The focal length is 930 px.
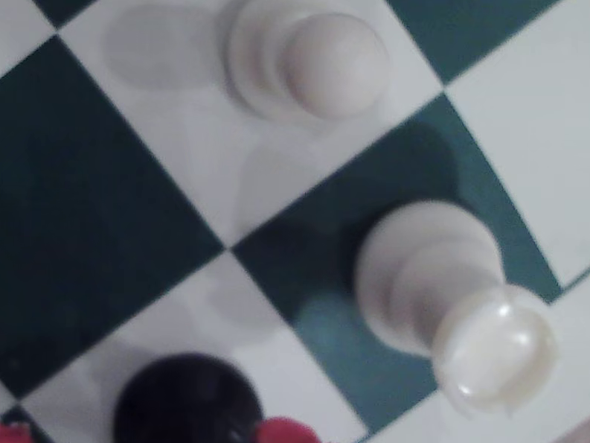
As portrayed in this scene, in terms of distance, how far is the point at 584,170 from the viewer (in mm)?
133

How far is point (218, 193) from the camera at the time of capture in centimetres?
12.6

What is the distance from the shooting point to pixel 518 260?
0.136 m

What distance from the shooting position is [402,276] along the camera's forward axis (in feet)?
0.399

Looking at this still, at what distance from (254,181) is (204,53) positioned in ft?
0.062

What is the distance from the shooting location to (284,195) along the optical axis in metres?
0.127

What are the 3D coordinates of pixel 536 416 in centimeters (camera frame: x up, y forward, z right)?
(-3.2, 14.4, 4.1)

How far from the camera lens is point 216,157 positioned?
12.4cm

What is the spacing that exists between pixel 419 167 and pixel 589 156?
28 mm

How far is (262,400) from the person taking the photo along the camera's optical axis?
0.443 ft

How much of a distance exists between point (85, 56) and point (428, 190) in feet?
0.168

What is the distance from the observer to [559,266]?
13.7cm

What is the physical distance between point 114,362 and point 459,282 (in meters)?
0.051

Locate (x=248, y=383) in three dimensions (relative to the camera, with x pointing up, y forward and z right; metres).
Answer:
(-0.023, 0.131, -0.007)

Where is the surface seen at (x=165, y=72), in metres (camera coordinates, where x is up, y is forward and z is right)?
(0.020, 0.120, -0.017)

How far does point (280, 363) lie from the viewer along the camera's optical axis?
13.4 cm

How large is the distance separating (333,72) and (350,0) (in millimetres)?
27

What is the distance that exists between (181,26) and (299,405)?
0.191 feet
